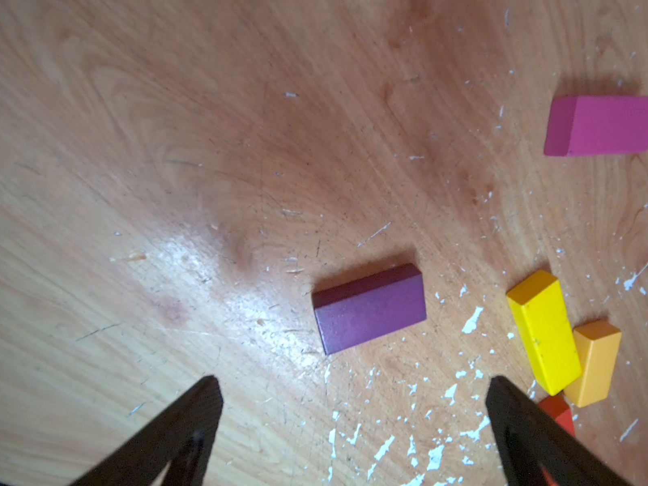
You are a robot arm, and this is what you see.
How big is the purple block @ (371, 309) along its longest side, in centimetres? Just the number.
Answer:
5.8
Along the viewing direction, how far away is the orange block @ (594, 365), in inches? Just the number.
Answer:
8.0
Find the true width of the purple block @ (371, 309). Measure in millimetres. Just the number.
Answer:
31
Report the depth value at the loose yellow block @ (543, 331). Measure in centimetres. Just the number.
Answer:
17.8
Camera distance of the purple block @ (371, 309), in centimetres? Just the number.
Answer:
14.0
